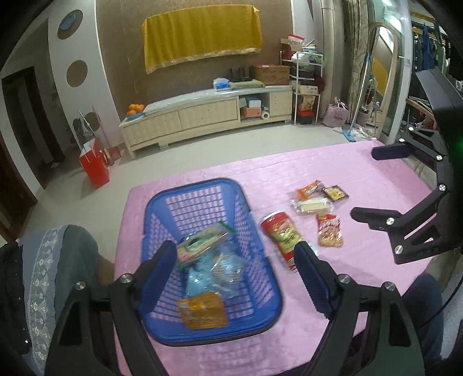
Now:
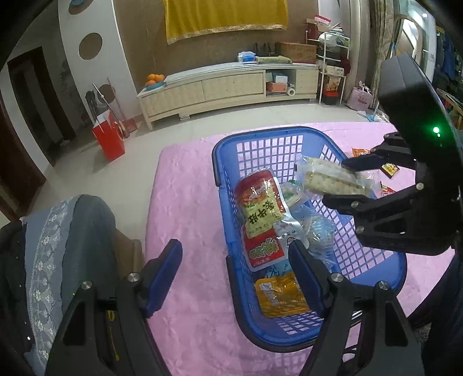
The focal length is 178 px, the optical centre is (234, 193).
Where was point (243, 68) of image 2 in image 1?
[217, 96]
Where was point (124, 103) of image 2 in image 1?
[108, 131]
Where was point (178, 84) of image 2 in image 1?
[156, 114]
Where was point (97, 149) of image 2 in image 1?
[85, 175]
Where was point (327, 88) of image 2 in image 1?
[301, 108]
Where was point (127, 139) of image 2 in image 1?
[111, 167]
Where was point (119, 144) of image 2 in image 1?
[104, 172]
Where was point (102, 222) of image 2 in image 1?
[86, 249]
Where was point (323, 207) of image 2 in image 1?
[241, 245]
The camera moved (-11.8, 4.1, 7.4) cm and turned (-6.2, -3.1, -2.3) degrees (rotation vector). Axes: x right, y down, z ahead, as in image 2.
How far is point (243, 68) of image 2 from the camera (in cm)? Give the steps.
Match in image 1: (217, 96)
Lens distortion: too large to triangulate
Depth ≈ 121.4 cm
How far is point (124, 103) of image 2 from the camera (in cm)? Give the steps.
Match in image 1: (108, 131)
Lens distortion: too large to triangulate
Depth ≈ 143.0 cm
